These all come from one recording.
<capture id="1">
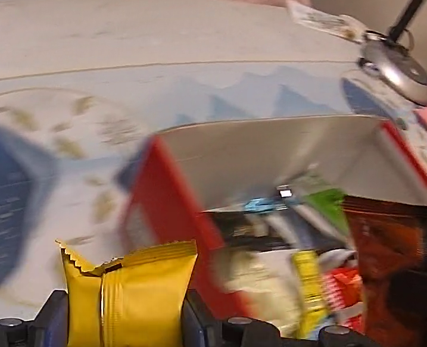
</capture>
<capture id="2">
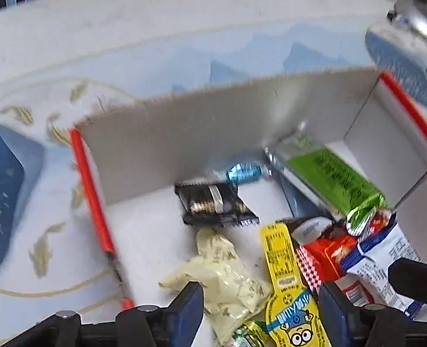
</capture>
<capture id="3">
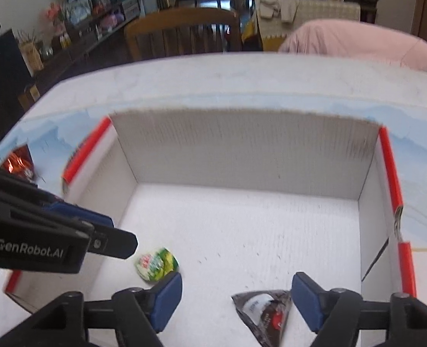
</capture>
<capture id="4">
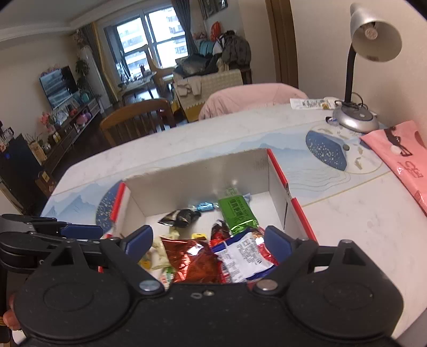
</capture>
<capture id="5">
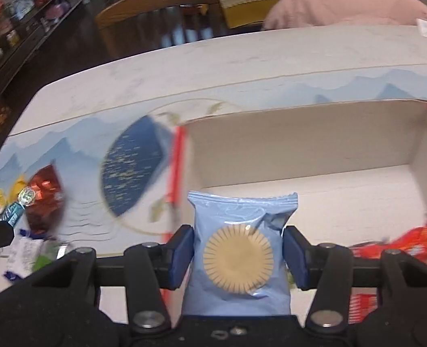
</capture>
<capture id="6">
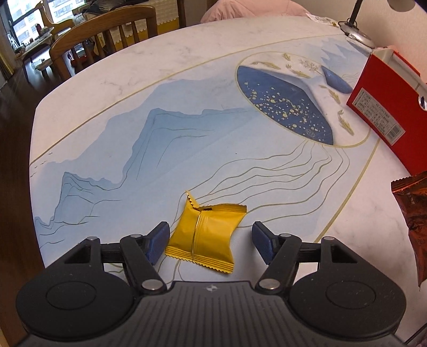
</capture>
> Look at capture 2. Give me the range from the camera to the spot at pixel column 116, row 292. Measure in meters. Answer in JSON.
{"answer_m": 0.282}
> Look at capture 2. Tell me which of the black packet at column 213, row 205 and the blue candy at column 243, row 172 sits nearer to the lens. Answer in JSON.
{"answer": "black packet"}
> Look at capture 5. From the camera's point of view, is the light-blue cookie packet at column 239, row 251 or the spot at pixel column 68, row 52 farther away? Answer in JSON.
{"answer": "spot at pixel column 68, row 52"}
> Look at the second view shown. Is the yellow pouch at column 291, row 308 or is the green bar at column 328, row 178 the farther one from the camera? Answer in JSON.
{"answer": "green bar"}
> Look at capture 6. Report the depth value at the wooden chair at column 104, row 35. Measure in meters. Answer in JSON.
{"answer_m": 1.169}
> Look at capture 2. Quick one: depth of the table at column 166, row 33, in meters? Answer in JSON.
{"answer_m": 0.473}
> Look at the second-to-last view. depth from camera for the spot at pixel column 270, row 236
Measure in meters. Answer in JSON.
{"answer_m": 0.138}
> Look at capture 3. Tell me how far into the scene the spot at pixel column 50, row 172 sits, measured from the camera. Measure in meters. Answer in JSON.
{"answer_m": 0.431}
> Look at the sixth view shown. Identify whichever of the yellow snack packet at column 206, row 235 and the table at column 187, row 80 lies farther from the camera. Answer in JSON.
{"answer": "table"}
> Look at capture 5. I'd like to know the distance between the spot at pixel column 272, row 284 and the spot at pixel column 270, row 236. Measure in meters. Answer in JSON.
{"answer_m": 0.023}
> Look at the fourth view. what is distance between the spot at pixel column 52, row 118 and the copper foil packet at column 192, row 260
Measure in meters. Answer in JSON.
{"answer_m": 3.639}
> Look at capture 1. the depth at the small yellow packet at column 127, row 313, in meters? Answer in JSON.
{"answer_m": 0.137}
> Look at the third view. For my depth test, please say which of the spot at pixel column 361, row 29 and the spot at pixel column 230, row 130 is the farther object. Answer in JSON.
{"answer": "spot at pixel column 361, row 29"}
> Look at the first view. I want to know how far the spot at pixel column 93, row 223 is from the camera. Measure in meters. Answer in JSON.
{"answer_m": 0.360}
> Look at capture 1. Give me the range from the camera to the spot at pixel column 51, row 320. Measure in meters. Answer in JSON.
{"answer_m": 0.112}
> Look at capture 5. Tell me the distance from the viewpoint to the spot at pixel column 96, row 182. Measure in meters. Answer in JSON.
{"answer_m": 0.424}
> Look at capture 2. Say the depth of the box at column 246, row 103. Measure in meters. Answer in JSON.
{"answer_m": 0.293}
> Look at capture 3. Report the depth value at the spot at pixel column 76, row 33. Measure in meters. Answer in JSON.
{"answer_m": 2.744}
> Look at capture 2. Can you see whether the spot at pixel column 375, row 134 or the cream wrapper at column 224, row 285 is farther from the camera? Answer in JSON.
{"answer": "spot at pixel column 375, row 134"}
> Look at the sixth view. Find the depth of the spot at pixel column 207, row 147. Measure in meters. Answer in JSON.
{"answer_m": 0.210}
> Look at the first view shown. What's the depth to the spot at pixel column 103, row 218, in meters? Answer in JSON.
{"answer_m": 0.366}
